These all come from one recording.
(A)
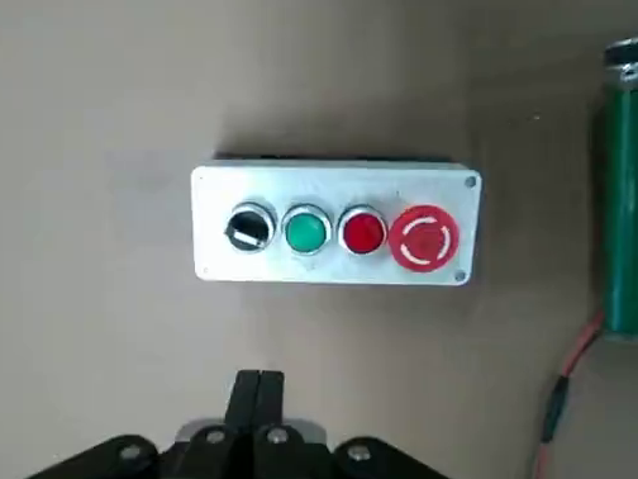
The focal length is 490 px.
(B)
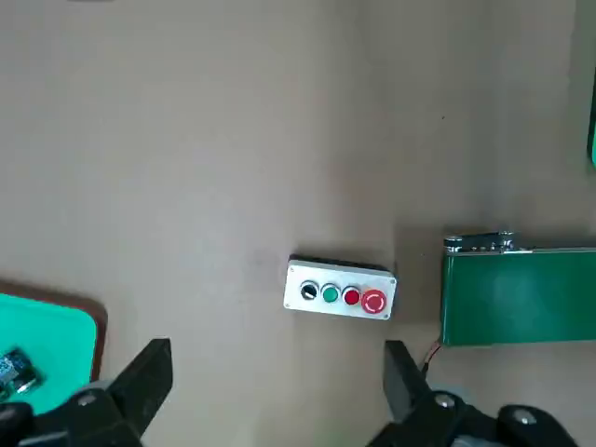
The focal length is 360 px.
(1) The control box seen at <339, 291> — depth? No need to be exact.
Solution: 56 cm
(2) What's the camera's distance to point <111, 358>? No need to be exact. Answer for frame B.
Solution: 65 cm
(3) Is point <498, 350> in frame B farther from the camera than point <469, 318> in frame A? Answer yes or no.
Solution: Yes
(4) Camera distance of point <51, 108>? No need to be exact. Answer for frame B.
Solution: 57 cm
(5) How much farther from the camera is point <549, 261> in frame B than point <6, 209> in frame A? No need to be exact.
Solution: 21 cm
